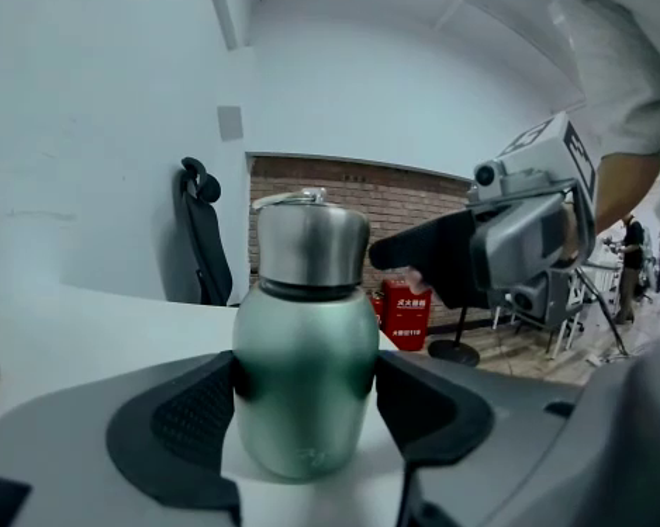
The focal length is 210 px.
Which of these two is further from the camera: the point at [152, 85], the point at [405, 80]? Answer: The point at [405, 80].
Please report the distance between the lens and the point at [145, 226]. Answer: 0.55 m.
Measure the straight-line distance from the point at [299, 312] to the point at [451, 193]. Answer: 2.23 m.
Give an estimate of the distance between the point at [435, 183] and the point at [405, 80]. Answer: 0.94 m.
